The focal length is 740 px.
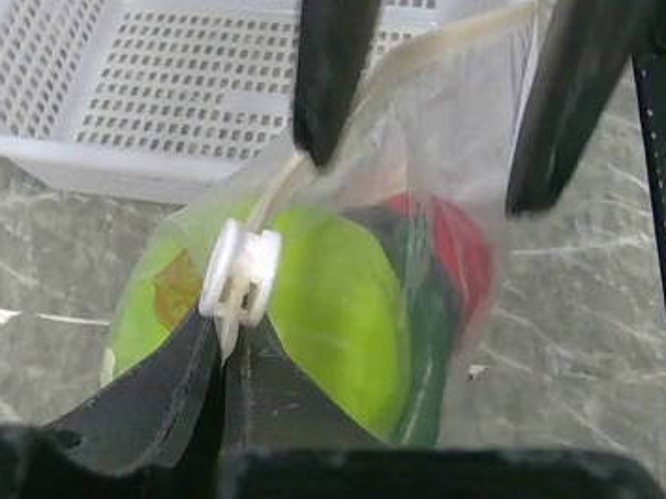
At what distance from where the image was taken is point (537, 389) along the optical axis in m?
0.45

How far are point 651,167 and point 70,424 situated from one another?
0.52 m

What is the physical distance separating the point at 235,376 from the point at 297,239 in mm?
92

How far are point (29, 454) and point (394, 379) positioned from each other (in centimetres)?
16.0

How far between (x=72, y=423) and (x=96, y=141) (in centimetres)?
48.3

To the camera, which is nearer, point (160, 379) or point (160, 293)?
point (160, 379)

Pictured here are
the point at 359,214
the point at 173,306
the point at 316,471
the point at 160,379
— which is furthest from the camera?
the point at 359,214

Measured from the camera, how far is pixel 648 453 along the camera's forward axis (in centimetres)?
43.1

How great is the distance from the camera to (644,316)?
47.1cm

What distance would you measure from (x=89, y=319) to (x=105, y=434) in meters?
0.41

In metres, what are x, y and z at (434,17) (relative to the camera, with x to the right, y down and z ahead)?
(0.078, -0.180, 0.573)

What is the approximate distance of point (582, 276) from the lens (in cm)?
48.3

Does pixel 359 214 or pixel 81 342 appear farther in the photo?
pixel 81 342

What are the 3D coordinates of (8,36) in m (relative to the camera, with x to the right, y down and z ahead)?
(-0.215, -0.141, 0.463)

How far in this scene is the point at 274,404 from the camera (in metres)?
0.09

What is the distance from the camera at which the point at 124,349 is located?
0.17 m

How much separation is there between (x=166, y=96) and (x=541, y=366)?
0.32 m

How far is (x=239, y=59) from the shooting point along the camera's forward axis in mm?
562

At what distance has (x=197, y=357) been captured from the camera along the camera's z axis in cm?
10.5

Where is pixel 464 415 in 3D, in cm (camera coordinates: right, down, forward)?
(7.5, 9.6, 43.9)

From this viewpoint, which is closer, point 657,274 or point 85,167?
point 85,167

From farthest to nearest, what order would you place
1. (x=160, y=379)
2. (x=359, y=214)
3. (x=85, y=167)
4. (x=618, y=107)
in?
(x=618, y=107) → (x=85, y=167) → (x=359, y=214) → (x=160, y=379)

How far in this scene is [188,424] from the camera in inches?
3.19
